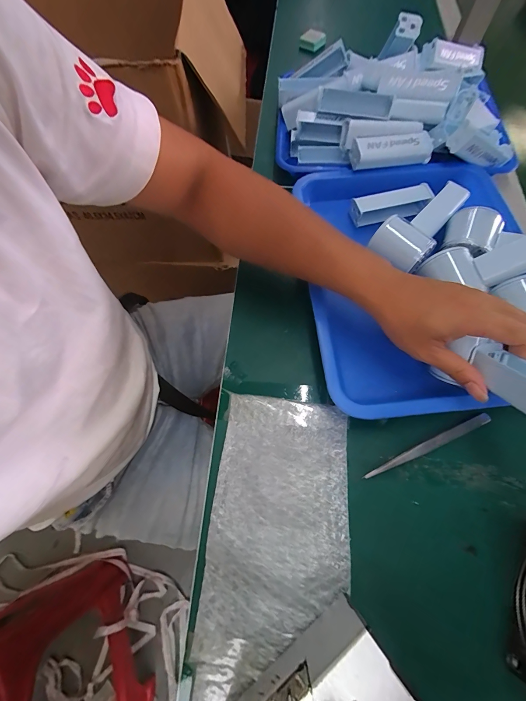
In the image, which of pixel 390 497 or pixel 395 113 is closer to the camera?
pixel 390 497

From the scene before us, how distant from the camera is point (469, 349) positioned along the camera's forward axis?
0.890ft

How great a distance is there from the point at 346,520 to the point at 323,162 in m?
0.45

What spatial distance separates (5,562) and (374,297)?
120.9cm

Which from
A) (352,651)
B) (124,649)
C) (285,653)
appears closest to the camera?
(352,651)

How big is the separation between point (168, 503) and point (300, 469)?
0.763ft

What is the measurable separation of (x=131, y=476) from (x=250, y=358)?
243 millimetres

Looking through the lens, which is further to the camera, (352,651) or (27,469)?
(27,469)

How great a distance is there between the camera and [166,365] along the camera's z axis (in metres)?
0.49

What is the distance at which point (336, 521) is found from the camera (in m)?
0.28

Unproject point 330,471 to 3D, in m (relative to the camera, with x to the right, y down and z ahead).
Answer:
(0.064, 0.115, 0.294)

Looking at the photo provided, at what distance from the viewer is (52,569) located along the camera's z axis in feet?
2.86

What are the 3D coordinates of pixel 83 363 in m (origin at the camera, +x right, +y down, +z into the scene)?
(-0.171, 0.012, 0.294)

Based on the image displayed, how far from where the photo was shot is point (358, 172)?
409mm

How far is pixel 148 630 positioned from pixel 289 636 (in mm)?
831

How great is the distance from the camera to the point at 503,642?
244 millimetres

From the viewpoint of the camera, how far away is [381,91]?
0.41m

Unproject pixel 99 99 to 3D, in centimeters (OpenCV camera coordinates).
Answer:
(-11.8, -18.0, 22.2)

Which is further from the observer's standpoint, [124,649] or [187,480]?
[124,649]

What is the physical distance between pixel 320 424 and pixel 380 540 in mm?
114

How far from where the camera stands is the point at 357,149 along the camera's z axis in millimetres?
397

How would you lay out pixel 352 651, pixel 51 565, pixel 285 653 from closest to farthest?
1. pixel 352 651
2. pixel 285 653
3. pixel 51 565

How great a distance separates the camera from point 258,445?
12.08 inches
